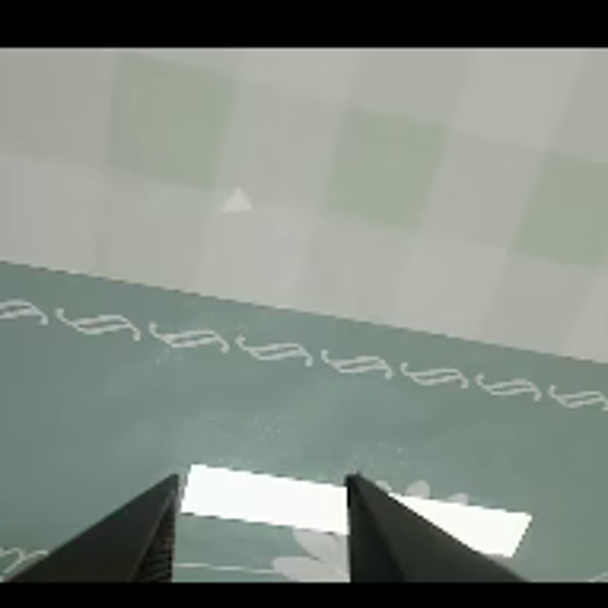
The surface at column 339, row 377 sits 310mm from the camera.
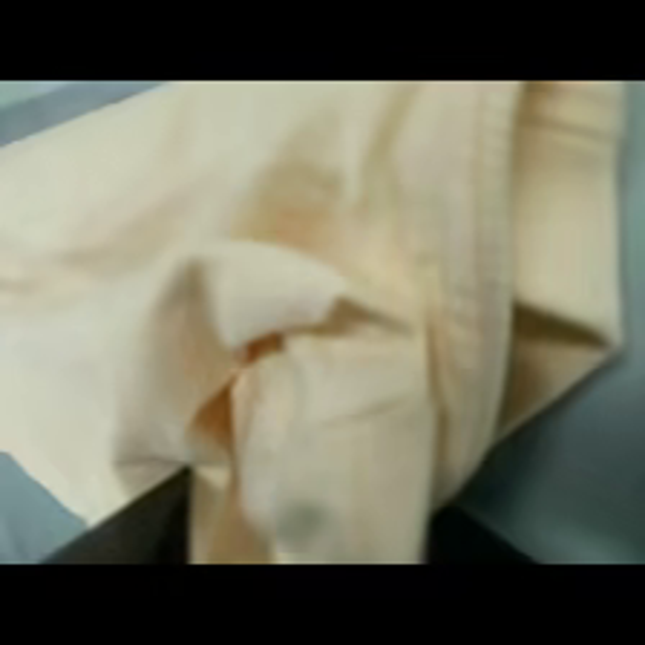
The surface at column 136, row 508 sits 159mm from the camera.
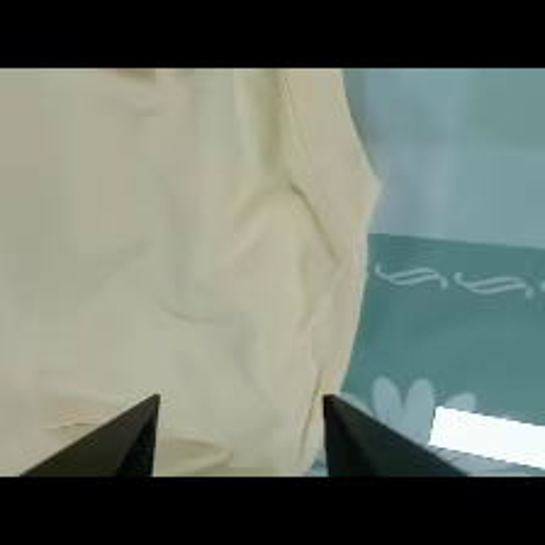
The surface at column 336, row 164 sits 248mm from the camera.
